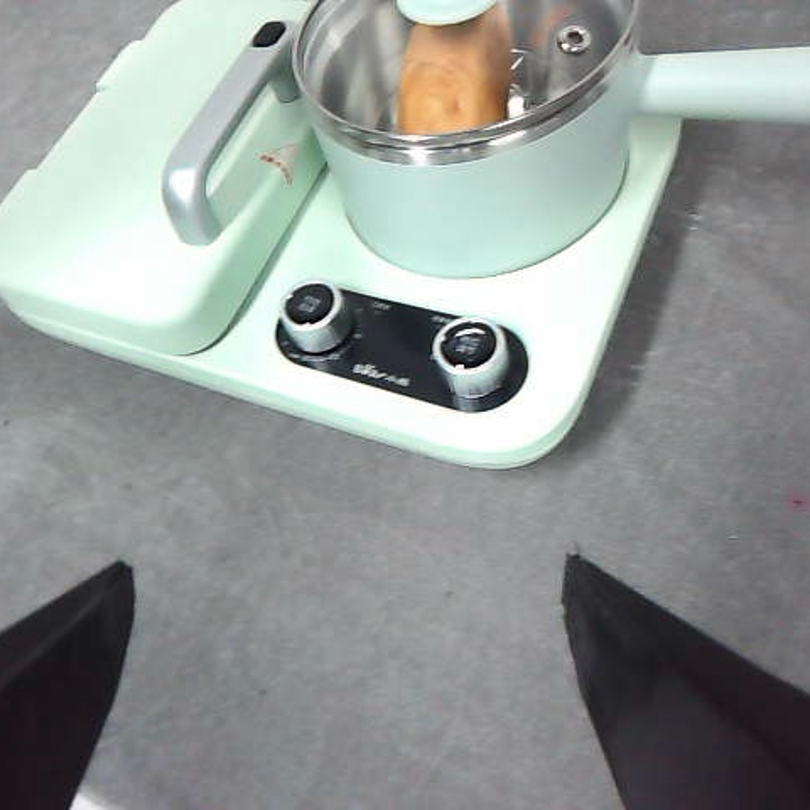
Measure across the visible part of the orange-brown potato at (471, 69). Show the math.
Real size ≈ 5.2 cm
Edges: (402, 69), (510, 69)
Apparent size = 510 − 402 = 108 px
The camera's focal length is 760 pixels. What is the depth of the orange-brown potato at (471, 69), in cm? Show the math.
Depth = focal length × real size ÷ apparent size = 760 × 5.2 ÷ 108 = 36.6 cm
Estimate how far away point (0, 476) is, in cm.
47.6
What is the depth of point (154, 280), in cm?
40.1
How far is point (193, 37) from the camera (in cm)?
50.0
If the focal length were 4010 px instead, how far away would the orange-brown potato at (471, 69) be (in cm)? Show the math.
Depth = focal length × real size ÷ apparent size = 4010 × 5.2 ÷ 108 = 193.1 cm
